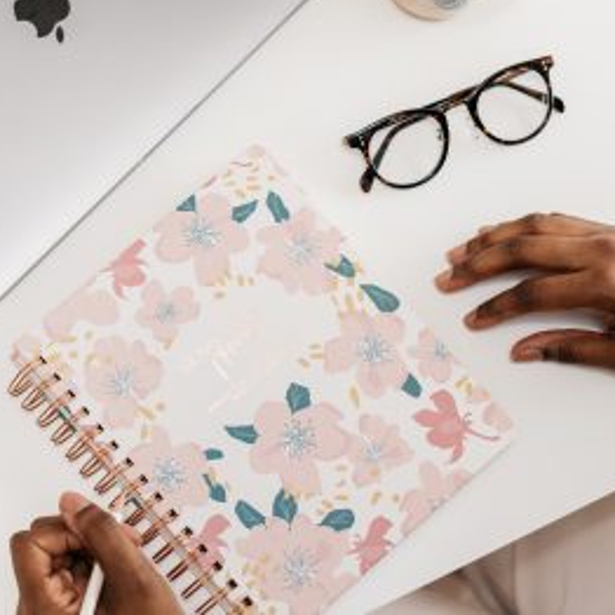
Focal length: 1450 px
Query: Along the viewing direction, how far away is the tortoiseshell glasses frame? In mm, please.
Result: Depth: 907mm.
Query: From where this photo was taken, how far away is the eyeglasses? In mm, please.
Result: The depth is 912mm.
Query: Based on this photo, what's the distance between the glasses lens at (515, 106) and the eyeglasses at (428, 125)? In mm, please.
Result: About 56mm apart.
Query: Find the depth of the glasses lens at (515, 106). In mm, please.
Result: I'd estimate 912mm.
